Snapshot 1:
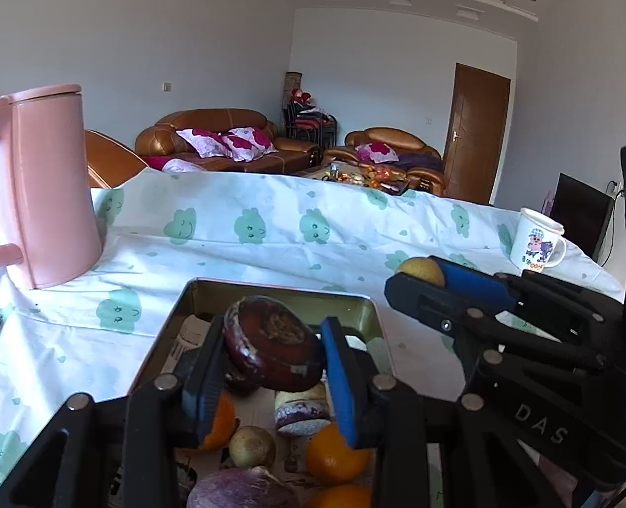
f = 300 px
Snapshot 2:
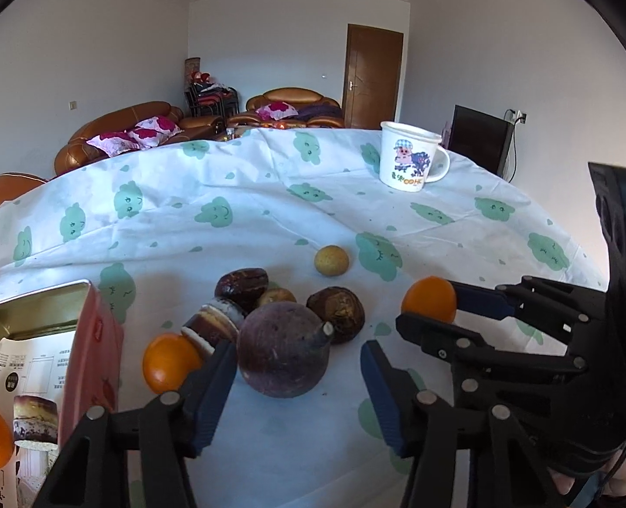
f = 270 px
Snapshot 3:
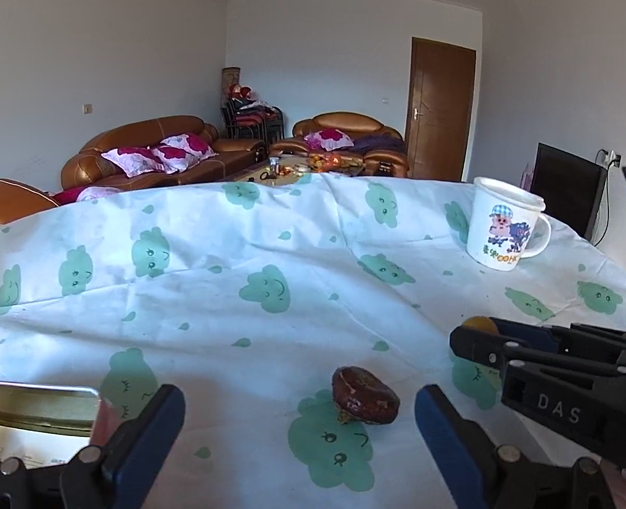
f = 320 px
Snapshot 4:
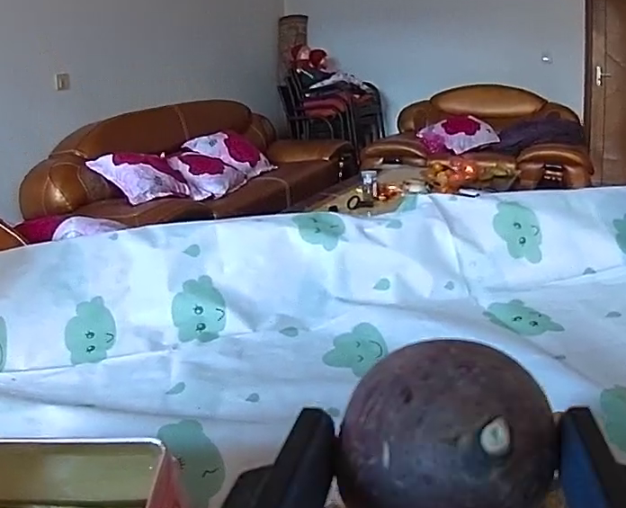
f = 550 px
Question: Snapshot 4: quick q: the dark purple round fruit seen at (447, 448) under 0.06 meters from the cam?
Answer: No.

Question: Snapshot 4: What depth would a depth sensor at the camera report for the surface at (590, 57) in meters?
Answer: 3.74

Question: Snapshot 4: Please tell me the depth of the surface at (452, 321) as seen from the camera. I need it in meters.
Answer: 0.37

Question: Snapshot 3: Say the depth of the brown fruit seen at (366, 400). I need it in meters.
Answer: 0.15

